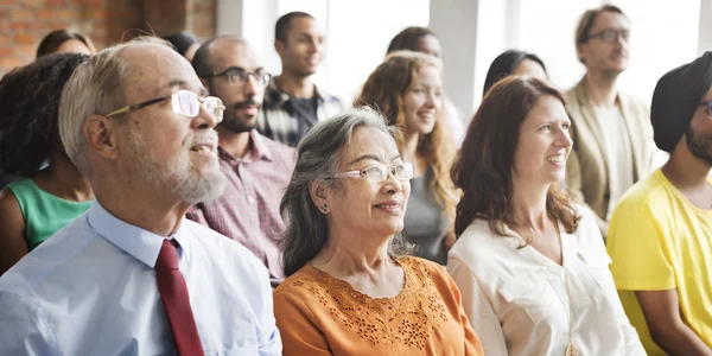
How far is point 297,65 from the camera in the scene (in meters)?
4.01

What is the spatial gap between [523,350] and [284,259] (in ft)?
2.10

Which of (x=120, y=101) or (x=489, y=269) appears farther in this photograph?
(x=489, y=269)

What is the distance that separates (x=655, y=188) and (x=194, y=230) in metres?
1.52

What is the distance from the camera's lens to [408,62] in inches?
125

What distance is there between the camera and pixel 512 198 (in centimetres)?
240

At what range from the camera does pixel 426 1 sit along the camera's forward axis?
16.9ft

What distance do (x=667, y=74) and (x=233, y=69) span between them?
146cm

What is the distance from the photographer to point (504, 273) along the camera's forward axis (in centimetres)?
223

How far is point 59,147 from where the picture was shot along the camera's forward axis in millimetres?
2289

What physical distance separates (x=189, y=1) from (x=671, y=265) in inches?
182

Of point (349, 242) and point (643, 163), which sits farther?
point (643, 163)

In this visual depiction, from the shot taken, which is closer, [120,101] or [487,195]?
[120,101]

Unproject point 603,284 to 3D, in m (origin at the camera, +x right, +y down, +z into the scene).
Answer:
(0.66, 0.28, 2.34)

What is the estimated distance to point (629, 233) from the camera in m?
2.56

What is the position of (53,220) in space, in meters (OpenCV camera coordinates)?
(-0.78, 0.11, 2.27)

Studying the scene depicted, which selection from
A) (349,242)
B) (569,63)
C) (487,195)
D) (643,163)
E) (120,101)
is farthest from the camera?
(569,63)

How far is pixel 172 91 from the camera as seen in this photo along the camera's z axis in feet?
5.15

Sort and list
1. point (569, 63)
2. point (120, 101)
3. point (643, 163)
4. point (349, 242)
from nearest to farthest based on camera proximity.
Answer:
point (120, 101) < point (349, 242) < point (643, 163) < point (569, 63)

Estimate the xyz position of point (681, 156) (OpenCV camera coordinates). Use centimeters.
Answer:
(100, -7, 269)

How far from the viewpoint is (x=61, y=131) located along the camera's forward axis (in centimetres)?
166

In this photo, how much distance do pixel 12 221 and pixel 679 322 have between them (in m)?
1.83

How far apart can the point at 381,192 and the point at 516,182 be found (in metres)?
0.55
